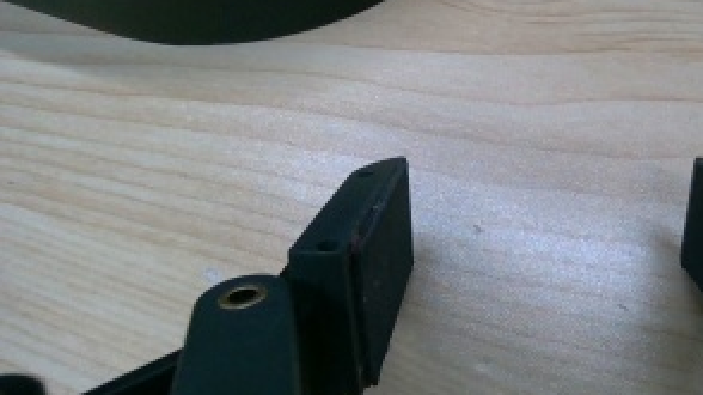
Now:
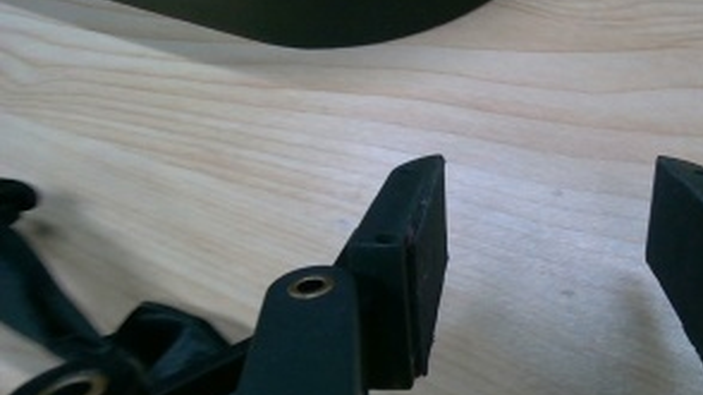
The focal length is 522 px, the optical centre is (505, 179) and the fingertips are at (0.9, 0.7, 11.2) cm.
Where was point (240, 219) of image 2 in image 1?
[75, 270]
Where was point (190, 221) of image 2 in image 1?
[4, 275]
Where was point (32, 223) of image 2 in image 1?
out of view
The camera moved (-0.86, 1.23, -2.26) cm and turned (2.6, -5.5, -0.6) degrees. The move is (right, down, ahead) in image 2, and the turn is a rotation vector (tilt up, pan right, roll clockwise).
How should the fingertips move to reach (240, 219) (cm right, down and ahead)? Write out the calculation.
Match in image 1: (75, 270)
Lens distortion: small
Corrected for the turn = (75, 270) rotated by (-2.6, 5.5, 0.6) degrees = (149, 283)
Disparity in x = 149 - 240 = -91 px
Pixels from centre = 149 - 505 = -356 px
Depth = (focal length × move right - pixels from centre × move ahead) / disparity = (522 × (-0.86) - (-356) × (-2.26)) / (-91) = (-448.92 - 804.56) / (-91) = -1253.48 / (-91) = 13.8 cm
Right of the camera = (x - centre x) × depth / focal length = (240 - 505) × 13.8 / 522 = -7.0 cm
Down from the camera = (y - centre y) × depth / focal length = (219 - 179) × 13.8 / 522 = 1.1 cm
Offset = (right, down, depth) - fingertips = (-7.0, 1.1, 13.8) - (0.9, 0.7, 11.2) = (-7.9, 0.4, 2.6) cm
Between the fingers? no
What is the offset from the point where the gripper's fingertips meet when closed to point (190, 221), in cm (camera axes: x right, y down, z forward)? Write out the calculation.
Match in image 1: (4, 275)
Lens distortion: small
Corrected for the turn = (4, 275) rotated by (-2.6, 5.5, 0.6) degrees = (88, 286)
Disparity in x = 88 - 190 = -102 px
Pixels from centre = 88 - 505 = -417 px
Depth = (focal length × move right - pixels from centre × move ahead) / disparity = (522 × (-0.86) - (-417) × (-2.26)) / (-102) = (-448.92 - 942.42) / (-102) = -1391.34 / (-102) = 13.6 cm
Right of the camera = (x - centre x) × depth / focal length = (190 - 505) × 13.6 / 522 = -8.2 cm
Down from the camera = (y - centre y) × depth / focal length = (221 - 179) × 13.6 / 522 = 1.1 cm
Offset = (right, down, depth) - fingertips = (-8.2, 1.1, 13.6) - (0.9, 0.7, 11.2) = (-9.1, 0.4, 2.4) cm
Between the fingers? no
